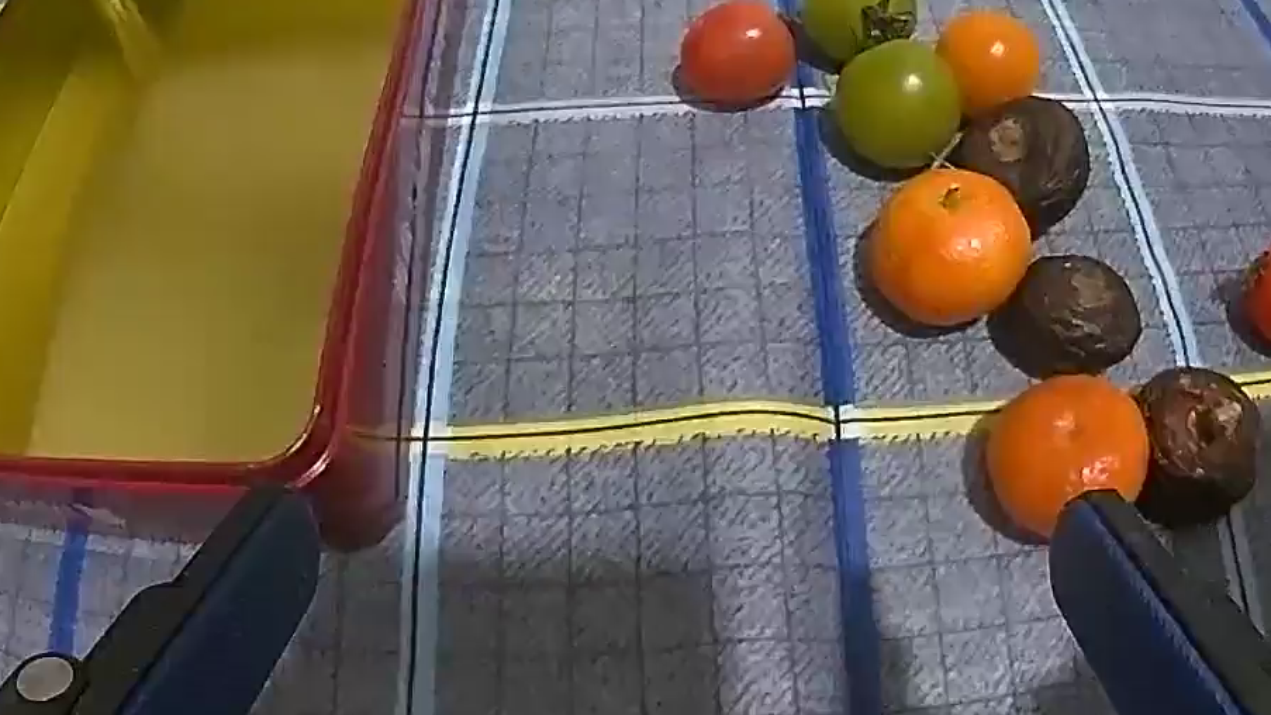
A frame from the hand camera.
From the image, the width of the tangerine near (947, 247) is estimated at 39 mm.
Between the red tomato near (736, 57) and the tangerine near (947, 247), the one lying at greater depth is the red tomato.
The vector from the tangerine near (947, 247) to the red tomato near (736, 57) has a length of 88 mm.
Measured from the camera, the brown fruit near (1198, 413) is 178 mm away.
